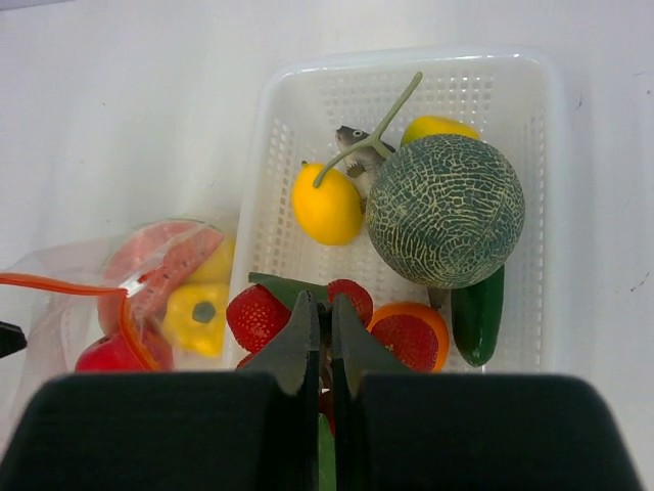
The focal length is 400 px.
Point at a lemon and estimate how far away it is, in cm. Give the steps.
Position in the image: (328, 209)
Endpoints: (313, 238), (341, 174)
Size in pixels = sqrt((341 - 313)^2 + (238 - 174)^2) = 70 px
True size: about 6.7 cm
Distance from the camera = focal length * true size / size in pixels = 400 * 6.7 / 70 = 38.3 cm
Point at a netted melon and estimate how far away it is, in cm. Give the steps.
Position in the image: (446, 210)
Endpoints: (415, 281), (477, 140)
Size in pixels = sqrt((477 - 415)^2 + (281 - 140)^2) = 154 px
True size: about 10.8 cm
Distance from the camera = focal length * true size / size in pixels = 400 * 10.8 / 154 = 28.1 cm
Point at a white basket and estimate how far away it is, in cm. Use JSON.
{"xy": [505, 92], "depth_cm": 35.8}
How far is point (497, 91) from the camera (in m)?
0.361
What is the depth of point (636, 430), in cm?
34.2
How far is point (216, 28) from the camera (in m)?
0.546
